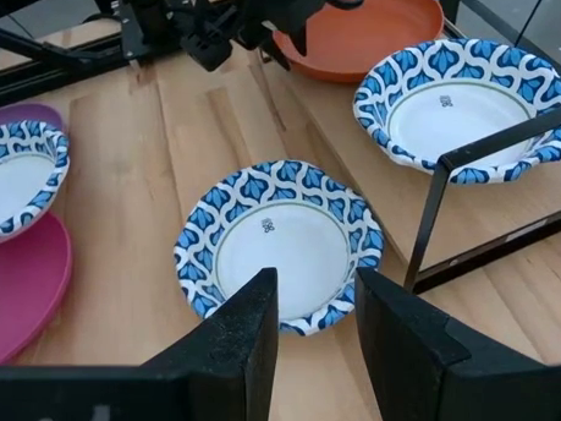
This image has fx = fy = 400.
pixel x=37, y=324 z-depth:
0.37 meters
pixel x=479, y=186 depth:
0.35 meters
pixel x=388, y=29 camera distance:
0.49 meters
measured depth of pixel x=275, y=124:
0.51 meters
